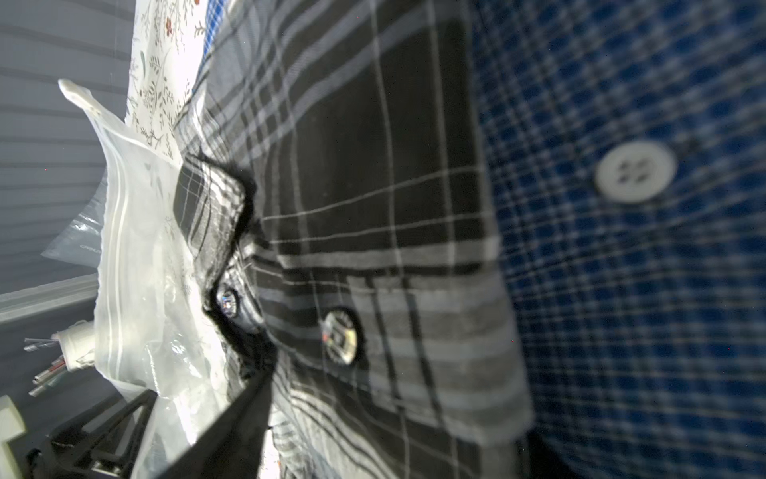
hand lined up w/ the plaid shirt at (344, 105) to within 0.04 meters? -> No
